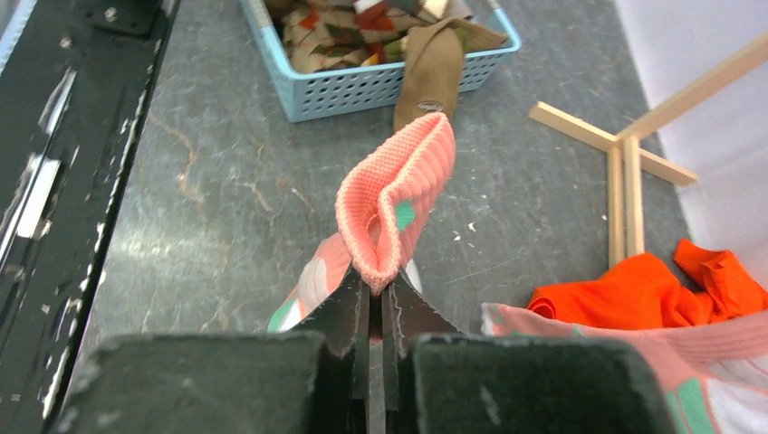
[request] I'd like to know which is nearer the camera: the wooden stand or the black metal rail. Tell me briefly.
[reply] The black metal rail is closer.
